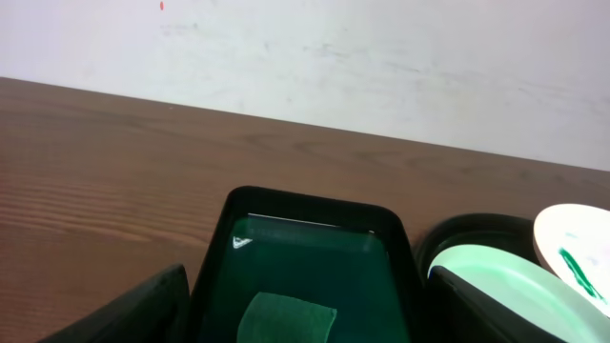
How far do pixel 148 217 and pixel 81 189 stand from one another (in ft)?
0.304

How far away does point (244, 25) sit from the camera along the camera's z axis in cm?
51.6

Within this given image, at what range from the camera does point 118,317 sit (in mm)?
62

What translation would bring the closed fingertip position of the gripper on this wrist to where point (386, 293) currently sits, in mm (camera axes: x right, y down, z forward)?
(76, 82, 199)

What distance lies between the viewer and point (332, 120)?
616 millimetres

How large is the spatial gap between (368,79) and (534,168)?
1.320ft

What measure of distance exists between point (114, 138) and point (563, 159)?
0.899 m

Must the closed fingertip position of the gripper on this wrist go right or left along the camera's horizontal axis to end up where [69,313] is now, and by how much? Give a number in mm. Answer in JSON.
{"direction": "left", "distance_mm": 179}

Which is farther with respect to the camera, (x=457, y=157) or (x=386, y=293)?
(x=457, y=157)

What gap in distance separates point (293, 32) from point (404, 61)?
208mm

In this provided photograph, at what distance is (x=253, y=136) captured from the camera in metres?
0.530

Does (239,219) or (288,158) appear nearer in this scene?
(239,219)

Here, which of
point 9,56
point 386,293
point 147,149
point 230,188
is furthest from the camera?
point 9,56

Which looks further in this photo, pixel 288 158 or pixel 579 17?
pixel 579 17

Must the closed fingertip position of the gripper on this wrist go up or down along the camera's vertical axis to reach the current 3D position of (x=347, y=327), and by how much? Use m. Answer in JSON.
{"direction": "down", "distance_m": 0.096}

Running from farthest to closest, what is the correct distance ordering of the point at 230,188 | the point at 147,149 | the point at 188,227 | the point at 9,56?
the point at 9,56, the point at 147,149, the point at 230,188, the point at 188,227

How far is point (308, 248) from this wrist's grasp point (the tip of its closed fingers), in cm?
23.6

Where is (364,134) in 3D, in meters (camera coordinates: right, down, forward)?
(0.114, -0.075, 0.621)

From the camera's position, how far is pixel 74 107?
1.652 ft

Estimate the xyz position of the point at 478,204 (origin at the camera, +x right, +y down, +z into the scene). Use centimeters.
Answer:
(26.5, 5.0, 47.5)

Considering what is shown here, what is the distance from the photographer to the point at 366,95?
1.944 feet

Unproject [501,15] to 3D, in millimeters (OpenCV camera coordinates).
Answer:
(339, -273, 534)

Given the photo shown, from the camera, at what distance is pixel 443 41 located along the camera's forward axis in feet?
1.803

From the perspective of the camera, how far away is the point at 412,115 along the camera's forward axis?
620mm

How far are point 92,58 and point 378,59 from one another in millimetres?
501

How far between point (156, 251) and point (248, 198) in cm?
10.2

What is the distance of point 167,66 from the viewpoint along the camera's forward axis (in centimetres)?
54.4
